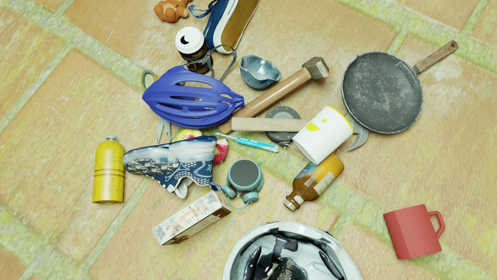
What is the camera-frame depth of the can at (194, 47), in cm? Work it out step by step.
Edge pixels: (183, 28), (205, 73)
Physical span parallel to the image plane ≈ 12.8 cm
Apparent span = √((205 − 183)² + (73 − 28)²) = 50 px
Focal length ≈ 360 px
Distance from the camera = focal length × physical span ÷ apparent span = 360 × 12.8 ÷ 50 = 92.2 cm
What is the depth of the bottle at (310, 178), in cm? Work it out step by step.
Edge pixels: (336, 155), (287, 208)
Physical span parallel to the image plane ≈ 16.2 cm
Apparent span = √((336 − 287)² + (208 − 155)²) = 72 px
Distance from the camera = focal length × physical span ÷ apparent span = 360 × 16.2 ÷ 72 = 81.0 cm
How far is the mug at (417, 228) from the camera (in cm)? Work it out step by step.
Edge pixels: (390, 237), (444, 224)
Physical span parallel to the image plane ≈ 11.7 cm
Apparent span = √((444 − 390)² + (237 − 224)²) = 56 px
Distance from the camera = focal length × physical span ÷ apparent span = 360 × 11.7 ÷ 56 = 75.2 cm
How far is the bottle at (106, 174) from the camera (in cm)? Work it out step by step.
Edge pixels: (110, 135), (107, 204)
Physical span parallel to the image plane ≈ 16.7 cm
Apparent span = √((110 − 107)² + (204 − 135)²) = 69 px
Distance from the camera = focal length × physical span ÷ apparent span = 360 × 16.7 ÷ 69 = 87.1 cm
